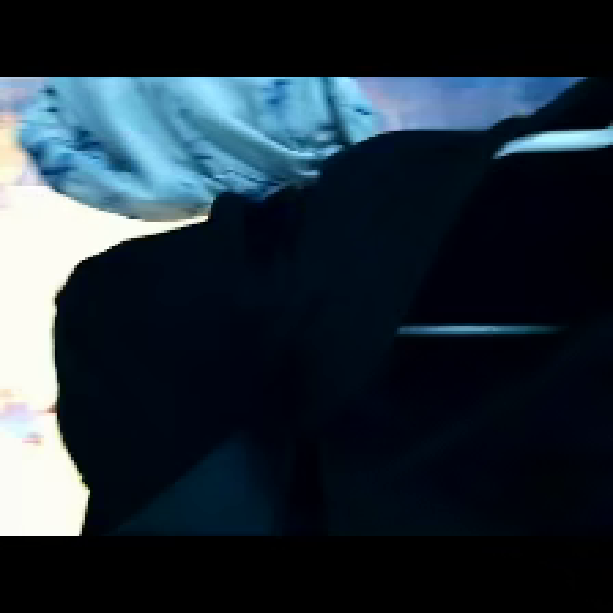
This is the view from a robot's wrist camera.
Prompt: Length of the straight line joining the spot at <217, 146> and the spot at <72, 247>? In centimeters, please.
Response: 15.3 centimetres

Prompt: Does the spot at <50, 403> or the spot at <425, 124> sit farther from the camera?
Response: the spot at <425, 124>

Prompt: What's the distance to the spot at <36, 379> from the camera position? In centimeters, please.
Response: 51.5 centimetres

